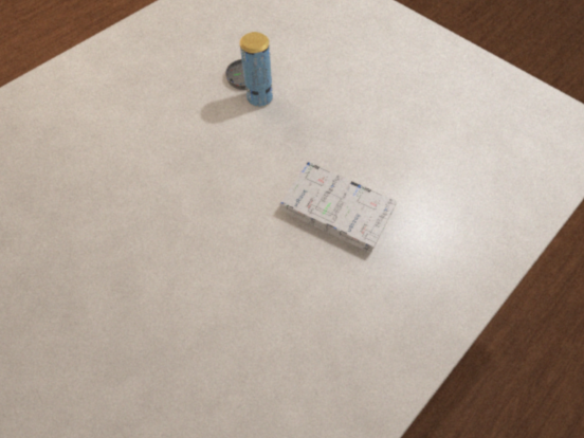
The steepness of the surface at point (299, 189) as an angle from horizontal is 0 degrees.
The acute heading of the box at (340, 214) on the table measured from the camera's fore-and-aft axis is 60 degrees.
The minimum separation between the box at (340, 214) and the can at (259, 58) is 17.7 centimeters.
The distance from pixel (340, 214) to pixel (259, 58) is 31.4 centimeters.
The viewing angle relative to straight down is 30 degrees.
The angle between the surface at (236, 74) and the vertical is 89 degrees.
